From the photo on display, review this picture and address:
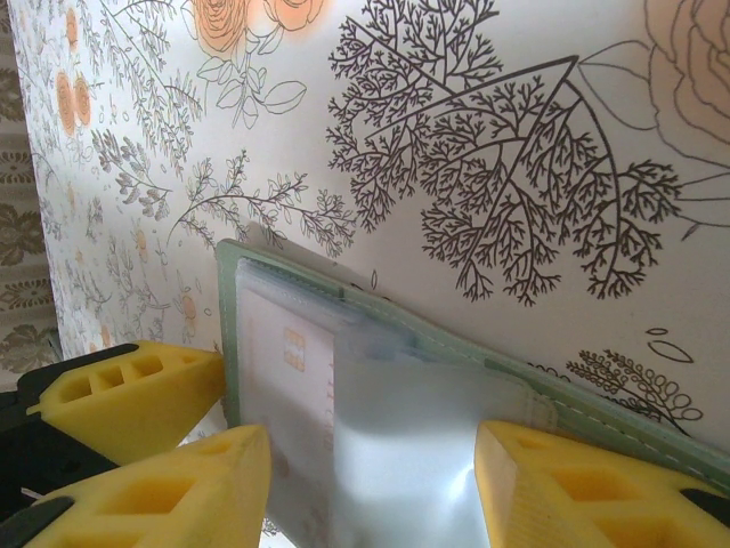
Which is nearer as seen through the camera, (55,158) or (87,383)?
(87,383)

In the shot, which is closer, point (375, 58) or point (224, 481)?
point (224, 481)

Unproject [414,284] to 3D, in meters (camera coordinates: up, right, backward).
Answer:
(-0.003, 0.011, -0.106)

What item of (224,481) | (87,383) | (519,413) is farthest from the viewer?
(87,383)

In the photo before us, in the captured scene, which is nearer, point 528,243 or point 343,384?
point 528,243

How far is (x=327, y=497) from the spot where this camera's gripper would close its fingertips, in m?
0.048

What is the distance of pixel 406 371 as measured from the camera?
0.331 feet

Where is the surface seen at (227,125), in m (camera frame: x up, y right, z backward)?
(0.051, -0.048, -0.152)

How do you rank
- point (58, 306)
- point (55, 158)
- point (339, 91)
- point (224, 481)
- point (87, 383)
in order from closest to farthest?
point (224, 481) < point (339, 91) < point (87, 383) < point (55, 158) < point (58, 306)

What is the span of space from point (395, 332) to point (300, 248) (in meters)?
0.045

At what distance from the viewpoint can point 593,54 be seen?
0.230 ft

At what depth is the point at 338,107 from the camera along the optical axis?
11.3cm

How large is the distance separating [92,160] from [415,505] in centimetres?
27.5

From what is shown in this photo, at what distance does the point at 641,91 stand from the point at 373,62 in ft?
0.189

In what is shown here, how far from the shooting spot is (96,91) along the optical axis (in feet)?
0.796

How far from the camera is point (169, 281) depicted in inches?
8.52

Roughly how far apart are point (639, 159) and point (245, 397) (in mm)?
137

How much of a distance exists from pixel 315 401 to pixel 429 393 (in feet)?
0.128

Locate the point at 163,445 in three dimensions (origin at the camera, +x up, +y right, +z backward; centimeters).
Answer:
(-6.8, -8.0, -17.4)

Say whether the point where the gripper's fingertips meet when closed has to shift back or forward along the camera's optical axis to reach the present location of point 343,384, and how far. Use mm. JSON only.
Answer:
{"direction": "forward", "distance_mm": 18}

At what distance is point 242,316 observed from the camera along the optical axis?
14.6cm

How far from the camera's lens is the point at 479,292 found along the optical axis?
0.093 meters

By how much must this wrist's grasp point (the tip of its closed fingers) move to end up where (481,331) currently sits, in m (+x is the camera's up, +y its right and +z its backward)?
(0.023, 0.023, -0.001)

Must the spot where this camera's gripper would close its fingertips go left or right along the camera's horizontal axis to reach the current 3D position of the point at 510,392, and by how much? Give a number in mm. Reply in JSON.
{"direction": "right", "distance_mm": 27}

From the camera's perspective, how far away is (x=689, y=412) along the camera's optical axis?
0.070m

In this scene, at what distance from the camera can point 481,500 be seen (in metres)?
0.092

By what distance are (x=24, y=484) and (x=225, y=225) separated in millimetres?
107
